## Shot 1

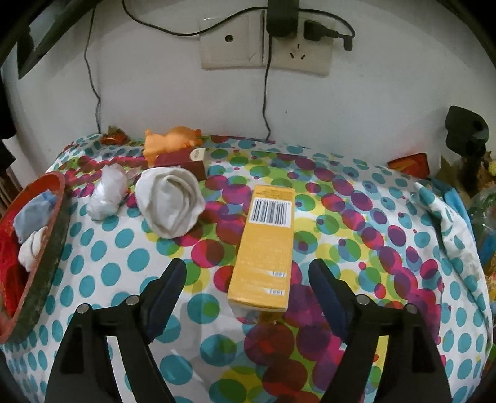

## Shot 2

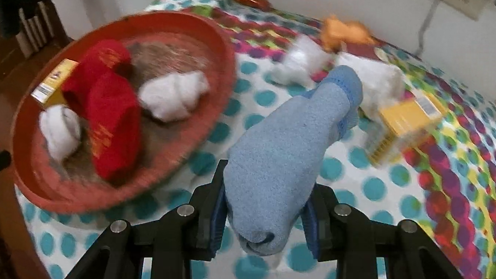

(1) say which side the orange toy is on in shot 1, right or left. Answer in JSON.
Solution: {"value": "left"}
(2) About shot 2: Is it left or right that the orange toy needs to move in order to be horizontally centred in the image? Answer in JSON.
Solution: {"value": "left"}
